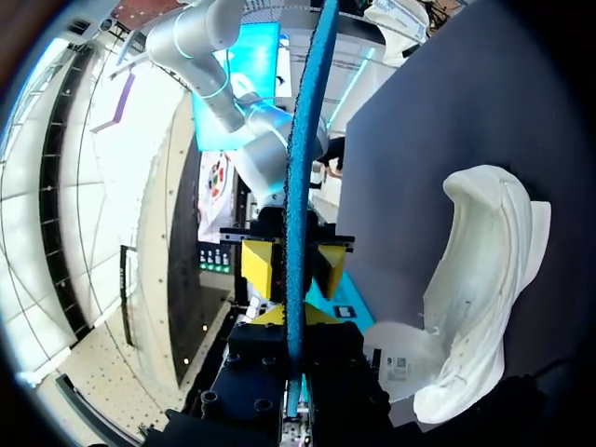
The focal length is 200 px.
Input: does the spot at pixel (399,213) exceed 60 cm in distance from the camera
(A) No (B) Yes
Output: A
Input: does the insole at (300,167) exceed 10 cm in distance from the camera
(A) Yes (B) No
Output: B
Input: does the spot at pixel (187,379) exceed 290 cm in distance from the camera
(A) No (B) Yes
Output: B
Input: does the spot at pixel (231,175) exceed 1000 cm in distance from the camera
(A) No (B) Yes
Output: A
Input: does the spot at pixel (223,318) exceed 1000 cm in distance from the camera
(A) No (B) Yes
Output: A
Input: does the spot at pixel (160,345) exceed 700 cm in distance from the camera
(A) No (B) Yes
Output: A
